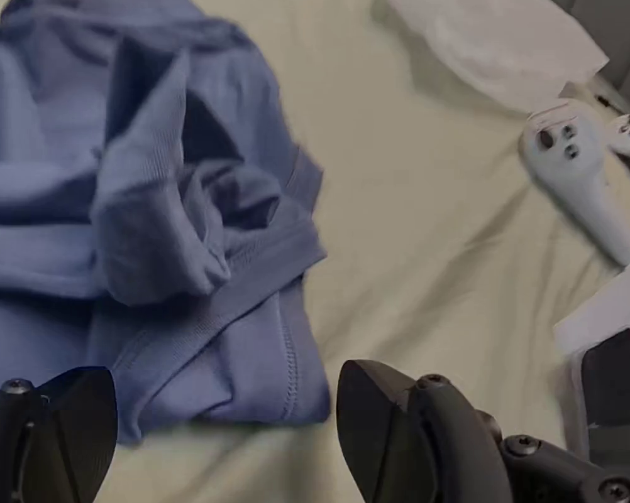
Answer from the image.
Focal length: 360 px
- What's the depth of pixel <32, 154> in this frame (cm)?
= 14.4
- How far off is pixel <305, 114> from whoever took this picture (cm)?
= 20.6
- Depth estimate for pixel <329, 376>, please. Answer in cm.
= 16.6
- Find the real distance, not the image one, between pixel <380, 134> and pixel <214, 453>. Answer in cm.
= 19.0
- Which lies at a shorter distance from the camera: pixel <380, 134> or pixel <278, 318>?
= pixel <278, 318>
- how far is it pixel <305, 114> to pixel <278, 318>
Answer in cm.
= 12.0
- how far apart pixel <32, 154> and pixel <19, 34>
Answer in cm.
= 11.8
